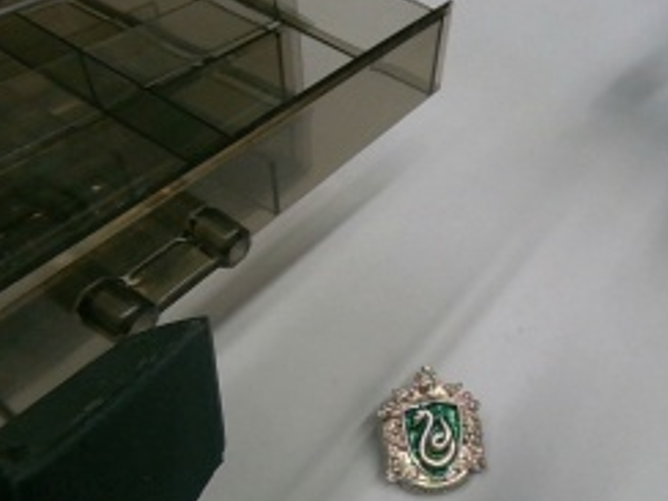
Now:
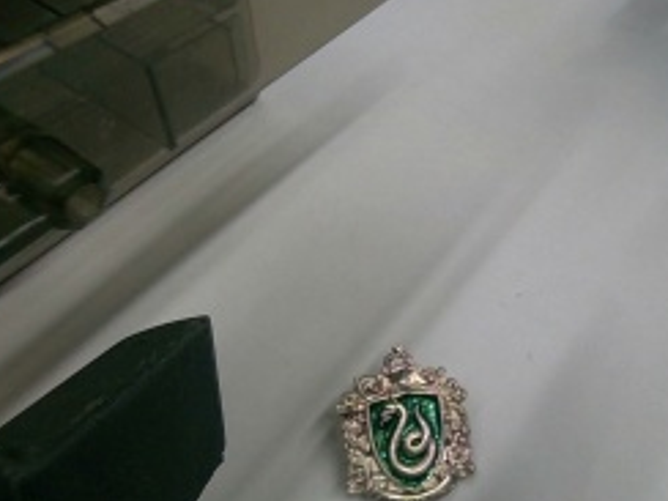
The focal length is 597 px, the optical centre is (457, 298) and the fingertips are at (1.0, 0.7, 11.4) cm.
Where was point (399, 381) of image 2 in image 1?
[426, 392]
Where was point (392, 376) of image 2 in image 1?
[422, 389]
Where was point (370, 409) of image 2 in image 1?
[405, 414]
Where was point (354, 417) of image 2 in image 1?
[392, 420]
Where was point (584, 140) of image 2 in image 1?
[573, 203]
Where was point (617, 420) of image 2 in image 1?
[601, 427]
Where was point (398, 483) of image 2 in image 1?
[426, 473]
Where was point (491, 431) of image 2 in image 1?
[499, 434]
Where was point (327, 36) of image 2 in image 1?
[379, 133]
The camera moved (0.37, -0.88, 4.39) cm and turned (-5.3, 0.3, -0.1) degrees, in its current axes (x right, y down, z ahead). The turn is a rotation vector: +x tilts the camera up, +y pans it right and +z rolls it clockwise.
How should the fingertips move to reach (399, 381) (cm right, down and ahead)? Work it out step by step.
Same point in image 1: (426, 392)
Lens distortion: small
With the camera's turn undone = (426, 392) rotated by (5.3, -0.3, 0.1) degrees = (423, 336)
Shift in y = 336 - 381 = -45 px
Pixels from centre = 336 - 298 = 38 px
Depth = (focal length × move down - pixels from centre × move ahead) / shift = (597 × (-0.88) - 38 × 4.39) / (-45) = (-525.36 - 166.82) / (-45) = -692.18 / (-45) = 15.4 cm
Right of the camera = (x - centre x) × depth / focal length = (399 - 457) × 15.4 / 597 = -1.5 cm
Down from the camera = (y - centre y) × depth / focal length = (381 - 298) × 15.4 / 597 = 2.1 cm
Offset = (right, down, depth) - fingertips = (-1.5, 2.1, 15.4) - (1.0, 0.7, 11.4) = (-2.5, 1.4, 4.0) cm
Is that point where the fingertips would close? no
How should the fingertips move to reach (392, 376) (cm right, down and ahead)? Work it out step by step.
Same point in image 1: (422, 389)
Lens distortion: small
With the camera's turn undone = (422, 389) rotated by (5.3, -0.3, 0.1) degrees = (419, 333)
Shift in y = 333 - 376 = -43 px
Pixels from centre = 333 - 298 = 35 px
Depth = (focal length × move down - pixels from centre × move ahead) / shift = (597 × (-0.88) - 35 × 4.39) / (-43) = (-525.36 - 153.65) / (-43) = -679.01 / (-43) = 15.8 cm
Right of the camera = (x - centre x) × depth / focal length = (392 - 457) × 15.8 / 597 = -1.7 cm
Down from the camera = (y - centre y) × depth / focal length = (376 - 298) × 15.8 / 597 = 2.1 cm
Offset = (right, down, depth) - fingertips = (-1.7, 2.1, 15.8) - (1.0, 0.7, 11.4) = (-2.7, 1.4, 4.4) cm
Is that point where the fingertips would close? no
